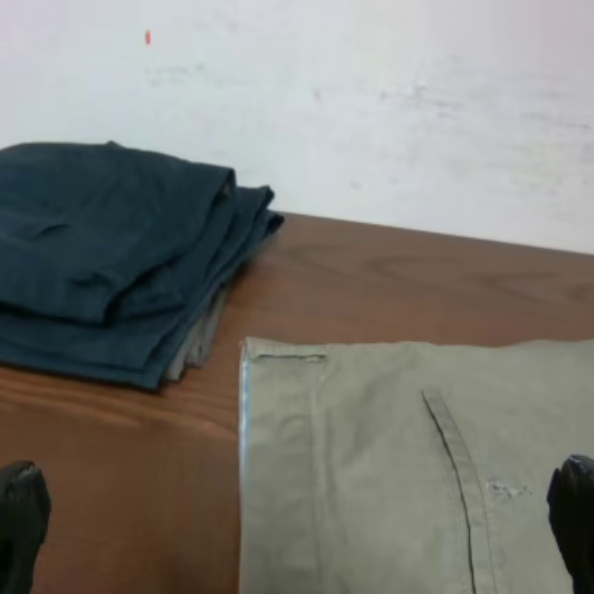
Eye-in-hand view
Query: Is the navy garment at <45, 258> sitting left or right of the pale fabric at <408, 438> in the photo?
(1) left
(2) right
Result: 1
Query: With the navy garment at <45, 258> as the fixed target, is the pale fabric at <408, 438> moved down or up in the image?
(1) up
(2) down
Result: 1
